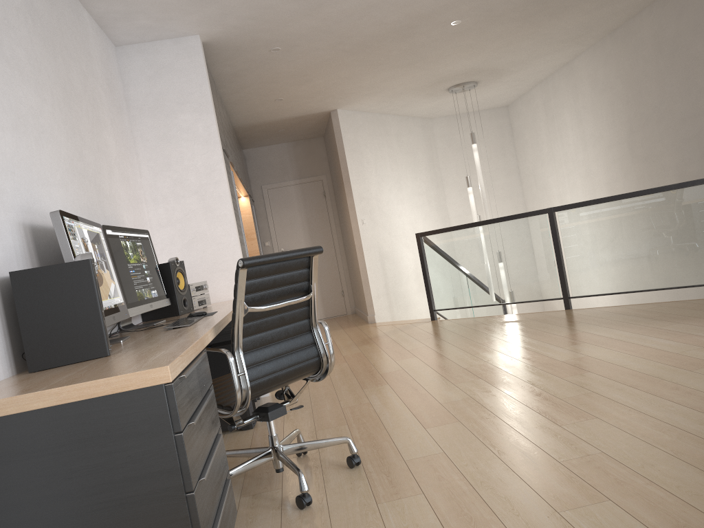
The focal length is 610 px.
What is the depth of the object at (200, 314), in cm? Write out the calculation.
Opposite edges: (189, 314), (216, 313)
Physical size ≈ 14.6 cm
Size in the image = √((216 - 189)² + (314 - 313)²) = 27 px
Distance = focal length · physical size / size in the image = 610 · 14.6 / 27 = 329.9 cm
